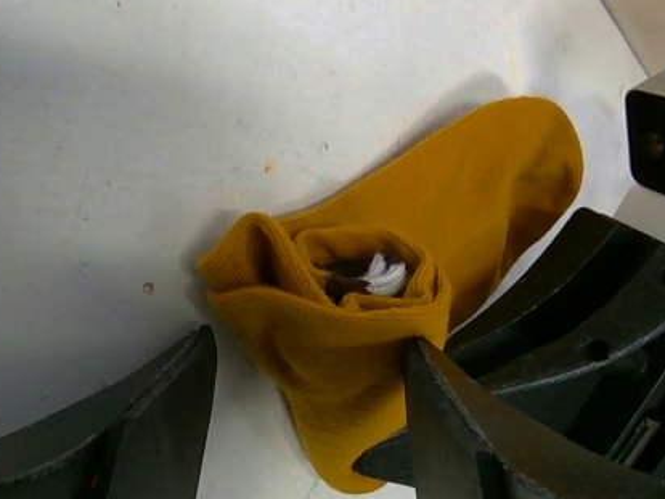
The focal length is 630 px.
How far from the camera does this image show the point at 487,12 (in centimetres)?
23.0

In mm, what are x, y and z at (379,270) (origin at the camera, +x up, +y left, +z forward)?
(-6, -12, 165)

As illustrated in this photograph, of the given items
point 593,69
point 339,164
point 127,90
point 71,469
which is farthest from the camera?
point 593,69

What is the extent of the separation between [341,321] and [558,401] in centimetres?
9.5

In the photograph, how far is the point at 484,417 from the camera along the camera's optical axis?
0.09m

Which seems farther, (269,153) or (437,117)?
(437,117)

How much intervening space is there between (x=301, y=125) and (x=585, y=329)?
0.356 feet

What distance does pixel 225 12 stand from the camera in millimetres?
139

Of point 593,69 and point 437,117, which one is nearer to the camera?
point 437,117

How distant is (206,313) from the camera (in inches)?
6.00

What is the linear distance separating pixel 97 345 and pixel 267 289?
3.8cm

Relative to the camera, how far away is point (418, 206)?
20.3 cm

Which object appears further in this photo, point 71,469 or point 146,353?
point 146,353

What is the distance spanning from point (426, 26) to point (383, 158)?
0.04m

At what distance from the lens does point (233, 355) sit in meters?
0.16

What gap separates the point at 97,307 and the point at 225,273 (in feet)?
0.10

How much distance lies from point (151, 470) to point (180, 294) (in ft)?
0.17

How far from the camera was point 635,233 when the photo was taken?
21.8 cm

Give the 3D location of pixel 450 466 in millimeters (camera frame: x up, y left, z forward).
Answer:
(-32, -18, 93)

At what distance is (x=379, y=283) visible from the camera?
0.528ft

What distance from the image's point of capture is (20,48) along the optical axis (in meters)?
0.11

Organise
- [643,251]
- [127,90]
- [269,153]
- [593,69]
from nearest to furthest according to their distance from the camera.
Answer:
[127,90]
[269,153]
[643,251]
[593,69]

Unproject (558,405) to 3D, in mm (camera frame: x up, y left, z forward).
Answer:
(-49, -71, 196)
